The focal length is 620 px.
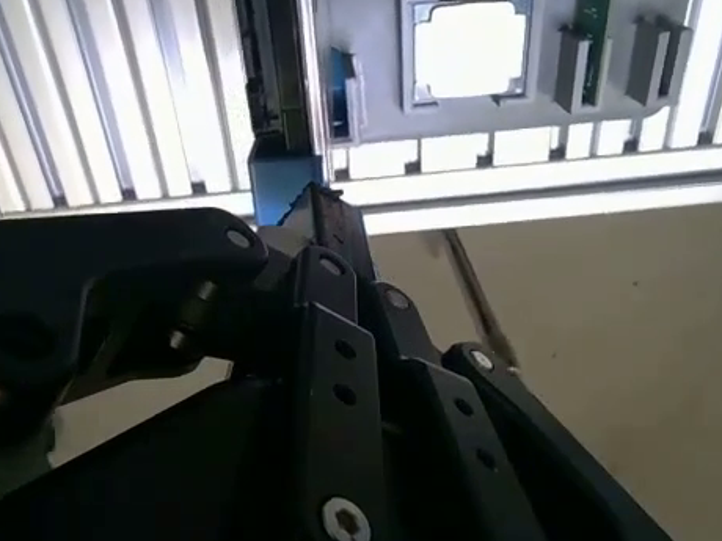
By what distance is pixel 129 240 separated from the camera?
0.094 metres

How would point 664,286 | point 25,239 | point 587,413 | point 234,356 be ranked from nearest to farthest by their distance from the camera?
point 25,239
point 234,356
point 664,286
point 587,413

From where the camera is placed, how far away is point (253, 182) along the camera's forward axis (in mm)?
174

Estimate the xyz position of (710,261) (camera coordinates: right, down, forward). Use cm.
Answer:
(72.0, -2.1, 135.0)

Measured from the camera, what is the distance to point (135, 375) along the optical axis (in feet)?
0.341

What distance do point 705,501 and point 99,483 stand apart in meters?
2.067

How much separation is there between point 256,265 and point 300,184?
0.070m

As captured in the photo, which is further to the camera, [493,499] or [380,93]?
[380,93]

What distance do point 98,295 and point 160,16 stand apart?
0.252m

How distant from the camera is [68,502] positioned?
2.35 inches

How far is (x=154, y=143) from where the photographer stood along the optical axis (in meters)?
0.337

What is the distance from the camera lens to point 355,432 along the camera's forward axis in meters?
0.079

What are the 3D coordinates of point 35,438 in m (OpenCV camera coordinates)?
(-0.038, 0.020, 0.070)

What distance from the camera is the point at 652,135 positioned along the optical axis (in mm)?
351

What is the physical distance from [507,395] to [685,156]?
30.3cm

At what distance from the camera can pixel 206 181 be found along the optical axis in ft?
1.151

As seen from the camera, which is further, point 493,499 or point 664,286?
point 664,286

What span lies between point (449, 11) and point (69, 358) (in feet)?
0.871

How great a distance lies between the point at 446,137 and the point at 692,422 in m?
1.567

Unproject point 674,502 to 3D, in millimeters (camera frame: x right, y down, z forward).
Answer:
(859, 640, 1811)

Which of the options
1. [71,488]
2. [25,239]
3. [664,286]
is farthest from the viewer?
[664,286]

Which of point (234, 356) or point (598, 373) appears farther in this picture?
point (598, 373)

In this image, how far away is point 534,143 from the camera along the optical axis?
35.3 cm
